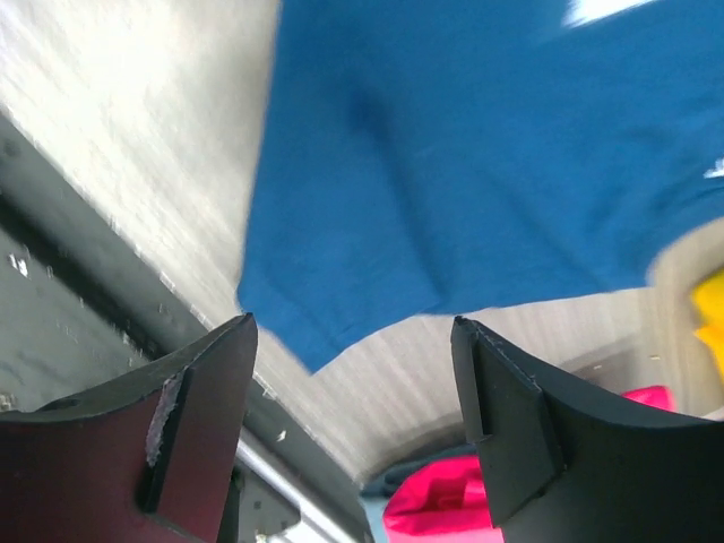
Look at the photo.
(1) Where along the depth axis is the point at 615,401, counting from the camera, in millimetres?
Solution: 78 millimetres
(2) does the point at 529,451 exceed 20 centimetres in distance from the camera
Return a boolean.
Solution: False
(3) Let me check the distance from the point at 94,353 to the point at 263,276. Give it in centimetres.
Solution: 11 centimetres
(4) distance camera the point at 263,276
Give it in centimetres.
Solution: 25 centimetres
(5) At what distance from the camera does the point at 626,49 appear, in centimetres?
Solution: 23 centimetres
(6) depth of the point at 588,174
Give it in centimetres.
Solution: 26 centimetres
